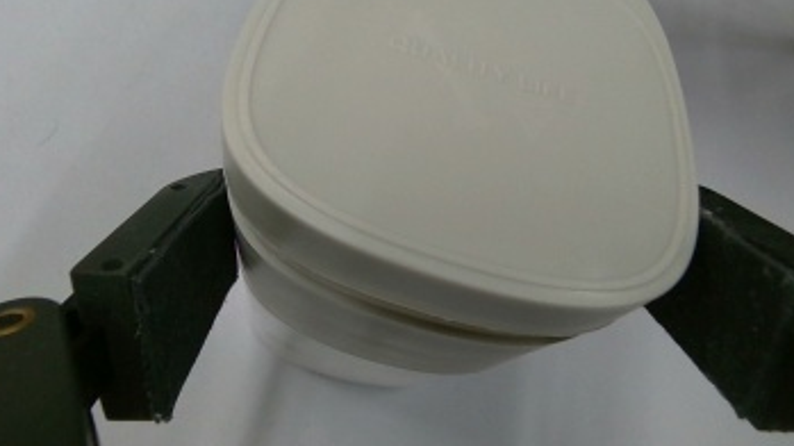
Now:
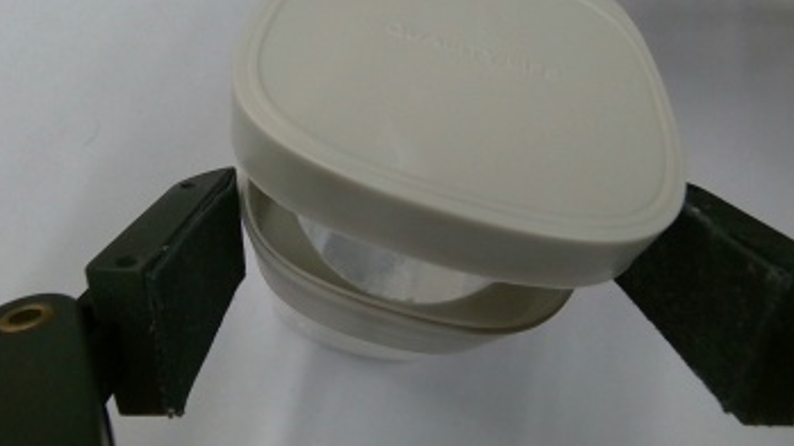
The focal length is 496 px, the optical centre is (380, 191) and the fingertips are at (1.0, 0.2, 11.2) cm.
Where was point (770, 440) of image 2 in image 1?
out of view
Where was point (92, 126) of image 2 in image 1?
[49, 124]
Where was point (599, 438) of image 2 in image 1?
out of view
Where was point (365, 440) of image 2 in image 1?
out of view
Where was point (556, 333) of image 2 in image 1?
[545, 352]
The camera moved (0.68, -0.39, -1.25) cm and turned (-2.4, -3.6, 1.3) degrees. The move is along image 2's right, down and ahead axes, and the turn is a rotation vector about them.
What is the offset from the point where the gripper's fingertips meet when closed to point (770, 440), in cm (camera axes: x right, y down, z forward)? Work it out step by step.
Match in image 1: out of view, so can't triangulate
Depth ~ 19.1 cm
Right of the camera ~ 15.2 cm
Down from the camera ~ 9.7 cm
From the fingertips = (right, down, depth) - fingertips = (15.2, 9.7, 19.1) - (1.0, 0.2, 11.2) = (14.2, 9.5, 7.9) cm
Between the fingers? no
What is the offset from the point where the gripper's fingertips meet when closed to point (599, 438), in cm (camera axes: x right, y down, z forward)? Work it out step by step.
Match in image 1: out of view, so can't triangulate
Depth ~ 18.4 cm
Right of the camera ~ 8.2 cm
Down from the camera ~ 9.3 cm
From the fingertips = (right, down, depth) - fingertips = (8.2, 9.3, 18.4) - (1.0, 0.2, 11.2) = (7.2, 9.1, 7.2) cm
Between the fingers? no
